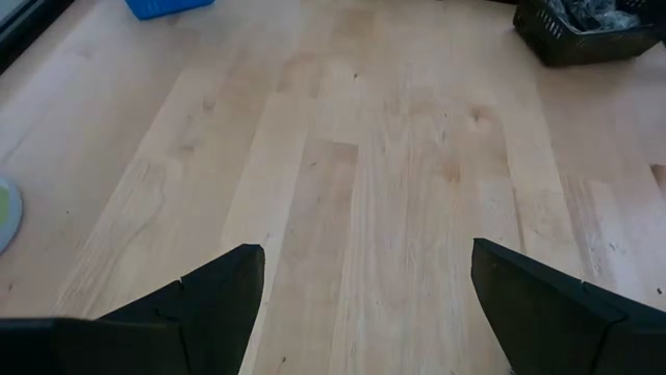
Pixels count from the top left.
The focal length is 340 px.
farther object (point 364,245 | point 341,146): Point 341,146
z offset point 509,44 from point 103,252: 165 millimeters
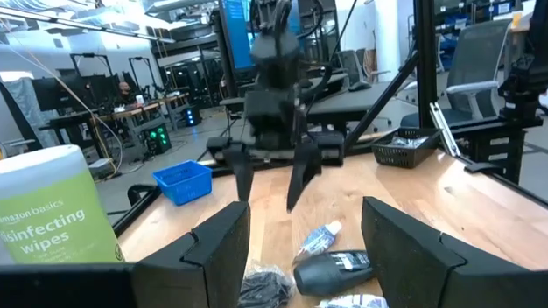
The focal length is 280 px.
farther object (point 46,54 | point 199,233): Point 46,54
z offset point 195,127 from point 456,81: 3449 millimeters
